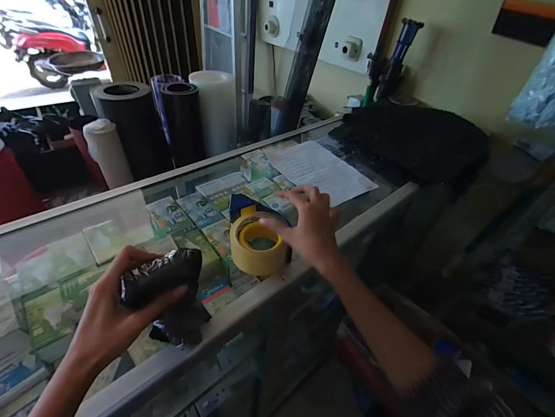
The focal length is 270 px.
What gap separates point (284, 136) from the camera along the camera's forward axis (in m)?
0.814

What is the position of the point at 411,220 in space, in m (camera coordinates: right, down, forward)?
(0.649, 0.059, 1.293)

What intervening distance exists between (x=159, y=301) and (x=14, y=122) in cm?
180.9

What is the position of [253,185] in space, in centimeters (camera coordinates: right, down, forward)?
(-5.6, -5.4, 62.9)

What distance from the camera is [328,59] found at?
135.6 cm

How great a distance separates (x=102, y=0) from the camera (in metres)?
1.821

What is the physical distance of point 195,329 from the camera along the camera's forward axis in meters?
0.336

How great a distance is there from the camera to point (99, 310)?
25.2 centimetres

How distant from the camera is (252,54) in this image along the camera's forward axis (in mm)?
1785

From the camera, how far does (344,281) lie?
0.335 m

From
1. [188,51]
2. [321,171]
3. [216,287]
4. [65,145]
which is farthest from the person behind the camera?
[188,51]

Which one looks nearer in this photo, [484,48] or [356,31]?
[484,48]

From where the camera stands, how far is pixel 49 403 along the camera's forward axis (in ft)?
0.705

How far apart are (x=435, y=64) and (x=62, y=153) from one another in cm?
185.9

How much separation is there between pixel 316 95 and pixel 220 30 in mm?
833

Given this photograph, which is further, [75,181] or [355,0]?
[75,181]

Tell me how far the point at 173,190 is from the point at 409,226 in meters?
1.145

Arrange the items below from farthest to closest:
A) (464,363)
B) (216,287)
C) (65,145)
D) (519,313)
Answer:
1. (65,145)
2. (519,313)
3. (464,363)
4. (216,287)

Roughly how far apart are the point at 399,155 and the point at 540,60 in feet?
1.796

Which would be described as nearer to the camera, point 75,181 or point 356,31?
point 356,31

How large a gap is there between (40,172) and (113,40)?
1.195m

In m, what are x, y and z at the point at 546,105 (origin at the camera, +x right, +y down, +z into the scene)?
(0.841, -0.321, 0.833)

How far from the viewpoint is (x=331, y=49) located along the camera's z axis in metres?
1.326
